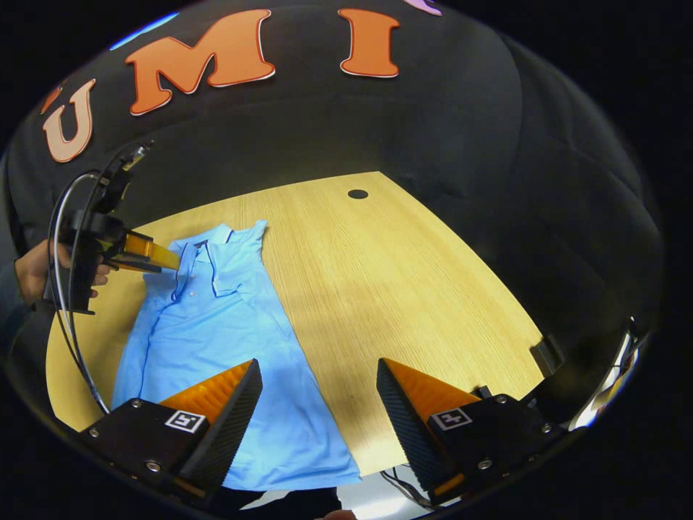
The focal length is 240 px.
range to the shirt @ (212, 332): 27.0 cm
the spot at (467, 321) range from camera: 29.6 cm
excess range of the spot at (307, 193) relative to the spot at (444, 300): 26.4 cm
camera-to-spot at (230, 274) distance: 34.1 cm
range to the spot at (507, 318): 29.2 cm
camera depth of the spot at (393, 414): 9.6 cm
the spot at (467, 321) to the shirt @ (212, 332) straight line: 36.6 cm
line length the spot at (444, 300) to the spot at (443, 351): 9.0 cm
